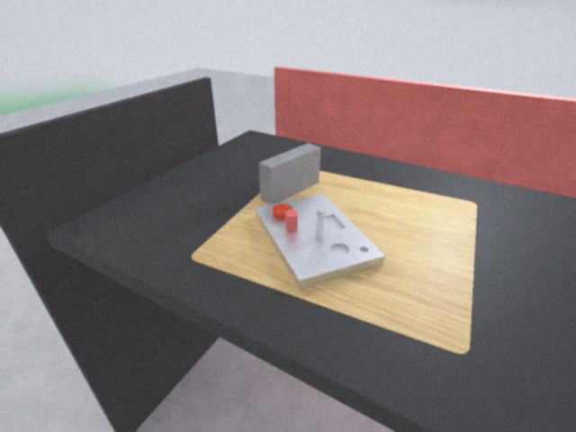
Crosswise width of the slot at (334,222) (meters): 0.02m
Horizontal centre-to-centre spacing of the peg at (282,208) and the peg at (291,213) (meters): 0.04m
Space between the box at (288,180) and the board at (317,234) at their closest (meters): 0.02m
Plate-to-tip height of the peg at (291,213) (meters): 0.03m
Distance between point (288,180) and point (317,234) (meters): 0.15m
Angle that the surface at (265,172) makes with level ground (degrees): 89 deg
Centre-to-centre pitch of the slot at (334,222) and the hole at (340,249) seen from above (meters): 0.07m
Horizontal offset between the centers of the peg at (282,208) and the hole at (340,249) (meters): 0.12m
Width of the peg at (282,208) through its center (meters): 0.03m
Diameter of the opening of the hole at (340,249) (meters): 0.03m
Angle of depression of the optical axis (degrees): 33 deg
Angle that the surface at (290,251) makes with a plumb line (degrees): 90 deg
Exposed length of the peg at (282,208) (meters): 0.01m
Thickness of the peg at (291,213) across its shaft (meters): 0.02m
